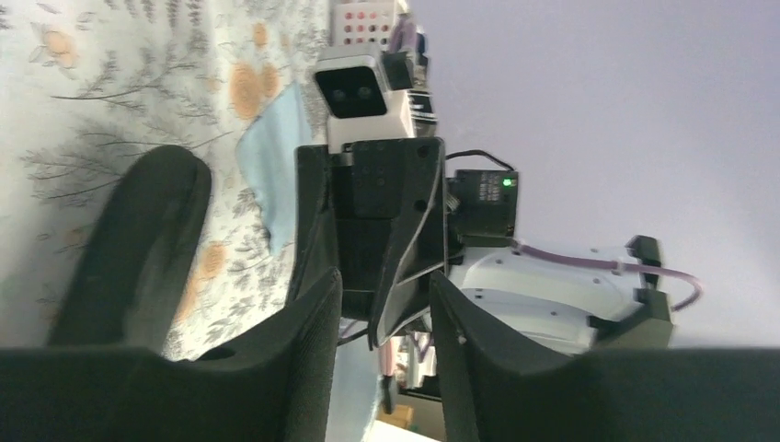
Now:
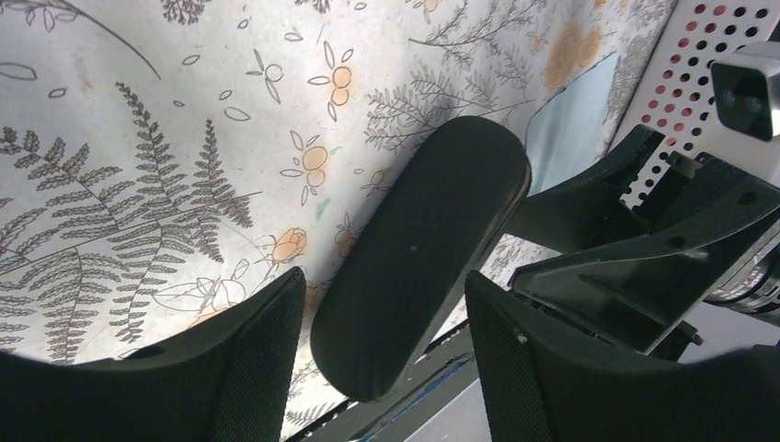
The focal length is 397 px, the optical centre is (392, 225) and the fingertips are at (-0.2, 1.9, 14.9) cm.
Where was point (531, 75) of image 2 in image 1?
[218, 111]
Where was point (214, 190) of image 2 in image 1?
out of view
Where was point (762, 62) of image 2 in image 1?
[362, 59]
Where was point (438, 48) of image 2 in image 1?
[96, 101]
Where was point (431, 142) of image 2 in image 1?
[123, 187]
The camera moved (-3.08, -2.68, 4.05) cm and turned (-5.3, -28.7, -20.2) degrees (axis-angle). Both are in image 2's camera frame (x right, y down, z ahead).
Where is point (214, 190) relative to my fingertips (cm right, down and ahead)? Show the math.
In image 1: out of view, so can't triangulate
Depth ≈ 15.2 cm
Right of the camera = (x − centre x) × depth / focal length = (214 − 392) × 15.2 / 397 = -6.8 cm
Down from the camera = (y − centre y) × depth / focal length = (190 − 225) × 15.2 / 397 = -1.3 cm
From the fingertips = (right, down, depth) − fingertips = (-6.8, -1.3, 15.2) − (-0.2, 1.9, 14.9) = (-6.6, -3.2, 0.3) cm
Would the fingertips close on that exact spot? no
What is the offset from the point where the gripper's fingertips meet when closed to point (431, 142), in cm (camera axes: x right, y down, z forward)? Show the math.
In image 1: (123, 187)
Lens distortion: small
Corrected for the turn = (123, 187) rotated by (5.3, 28.7, 20.2) degrees = (378, 113)
Disparity in x = 378 − 431 = -53 px
Pixels from centre = 378 − 392 = -14 px
Depth = (focal length × move right − pixels from centre × move ahead) / disparity = (397 × (-3.08) − (-14) × 4.05) / (-53) = (-1222.76 − (-56.7)) / (-53) = -1166.06 / (-53) = 22.0 cm
Right of the camera = (x − centre x) × depth / focal length = (431 − 392) × 22.0 / 397 = 2.2 cm
Down from the camera = (y − centre y) × depth / focal length = (142 − 225) × 22.0 / 397 = -4.6 cm
From the fingertips = (right, down, depth) − fingertips = (2.2, -4.6, 22.0) − (-0.2, 1.9, 14.9) = (2.4, -6.5, 7.1) cm
Would the fingertips close on that exact spot? no
